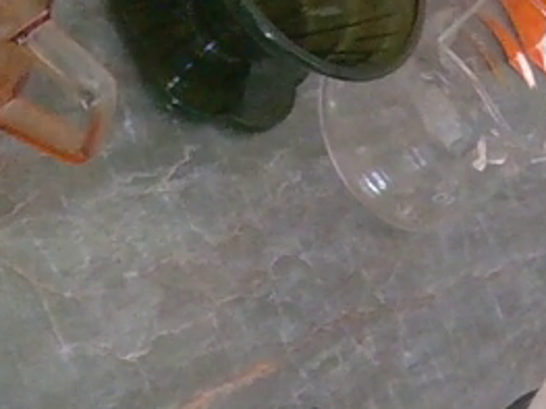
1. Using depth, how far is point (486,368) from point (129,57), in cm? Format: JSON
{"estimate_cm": 24.1}
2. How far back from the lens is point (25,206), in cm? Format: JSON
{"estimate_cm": 30.9}
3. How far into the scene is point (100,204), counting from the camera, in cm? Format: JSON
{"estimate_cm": 32.6}
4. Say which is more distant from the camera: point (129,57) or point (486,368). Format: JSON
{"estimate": "point (486,368)"}
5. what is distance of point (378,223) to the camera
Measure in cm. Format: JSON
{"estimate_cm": 40.9}
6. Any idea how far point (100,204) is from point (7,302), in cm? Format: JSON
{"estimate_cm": 5.3}
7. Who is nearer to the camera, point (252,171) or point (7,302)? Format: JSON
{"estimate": "point (7,302)"}
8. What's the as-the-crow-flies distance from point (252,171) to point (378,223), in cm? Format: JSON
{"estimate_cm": 7.6}
